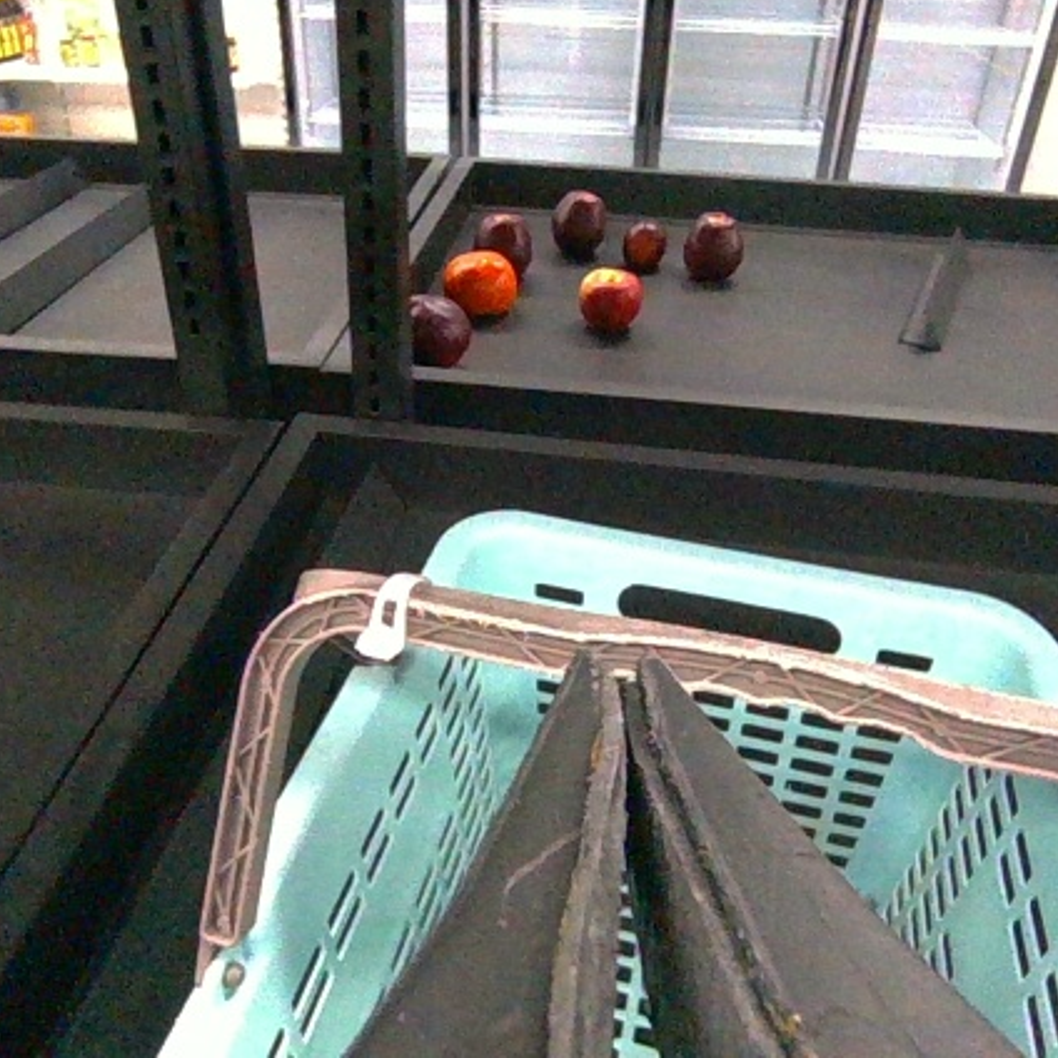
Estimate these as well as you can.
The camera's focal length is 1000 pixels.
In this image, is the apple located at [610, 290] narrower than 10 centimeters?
yes
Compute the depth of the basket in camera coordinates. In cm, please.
about 37.3 centimeters
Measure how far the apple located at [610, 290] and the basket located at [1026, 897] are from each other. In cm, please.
about 93.6 centimeters
